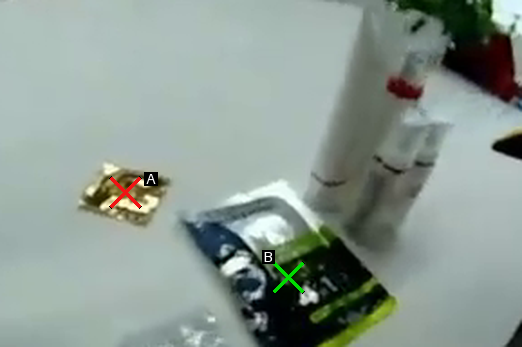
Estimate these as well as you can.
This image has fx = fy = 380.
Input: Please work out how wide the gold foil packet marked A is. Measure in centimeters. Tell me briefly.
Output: Approximately 6.6 centimeters.
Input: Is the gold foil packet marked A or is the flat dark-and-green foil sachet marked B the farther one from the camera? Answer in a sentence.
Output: The gold foil packet is further away.
